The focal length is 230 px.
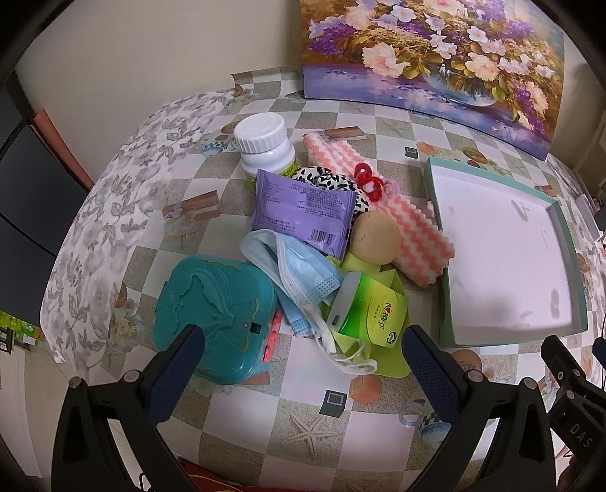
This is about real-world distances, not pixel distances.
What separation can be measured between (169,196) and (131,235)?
3.40 inches

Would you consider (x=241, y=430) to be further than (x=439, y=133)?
No

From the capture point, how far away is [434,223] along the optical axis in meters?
0.217

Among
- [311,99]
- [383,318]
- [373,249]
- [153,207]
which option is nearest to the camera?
[383,318]

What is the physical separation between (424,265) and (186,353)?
21.3cm

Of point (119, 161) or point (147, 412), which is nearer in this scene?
point (147, 412)

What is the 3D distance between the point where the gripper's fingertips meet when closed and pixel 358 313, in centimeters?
5.2

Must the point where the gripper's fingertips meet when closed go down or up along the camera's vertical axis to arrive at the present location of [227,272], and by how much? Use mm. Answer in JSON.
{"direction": "up", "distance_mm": 27}

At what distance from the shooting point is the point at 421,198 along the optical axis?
0.260 meters

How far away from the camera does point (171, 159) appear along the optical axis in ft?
1.156

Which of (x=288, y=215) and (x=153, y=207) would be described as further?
(x=153, y=207)

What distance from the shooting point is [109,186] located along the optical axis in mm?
358

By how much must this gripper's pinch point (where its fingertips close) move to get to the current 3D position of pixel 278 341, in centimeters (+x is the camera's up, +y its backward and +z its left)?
(-4.2, -7.8, 2.2)

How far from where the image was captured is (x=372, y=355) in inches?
7.30

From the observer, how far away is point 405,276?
0.223 metres

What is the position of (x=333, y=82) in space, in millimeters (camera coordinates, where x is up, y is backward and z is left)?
(339, -346, -61)

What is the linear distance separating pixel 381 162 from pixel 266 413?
1.094ft

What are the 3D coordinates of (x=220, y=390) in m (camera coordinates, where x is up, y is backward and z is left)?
(-0.127, -0.191, 0.080)

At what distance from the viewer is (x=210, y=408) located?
0.599ft

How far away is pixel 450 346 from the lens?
0.167 metres

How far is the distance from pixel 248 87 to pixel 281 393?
58.1cm

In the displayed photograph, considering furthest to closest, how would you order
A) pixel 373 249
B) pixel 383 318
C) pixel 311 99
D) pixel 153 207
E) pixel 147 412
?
1. pixel 311 99
2. pixel 153 207
3. pixel 373 249
4. pixel 383 318
5. pixel 147 412

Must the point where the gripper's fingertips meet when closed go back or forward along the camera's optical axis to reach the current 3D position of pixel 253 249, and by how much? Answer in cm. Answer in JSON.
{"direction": "forward", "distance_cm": 2.4}

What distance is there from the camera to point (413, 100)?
1.083 feet

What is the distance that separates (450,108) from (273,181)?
40.3 centimetres

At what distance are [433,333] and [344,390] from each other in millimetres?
102

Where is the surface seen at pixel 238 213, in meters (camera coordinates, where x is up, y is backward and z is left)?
(0.057, -0.276, 0.079)
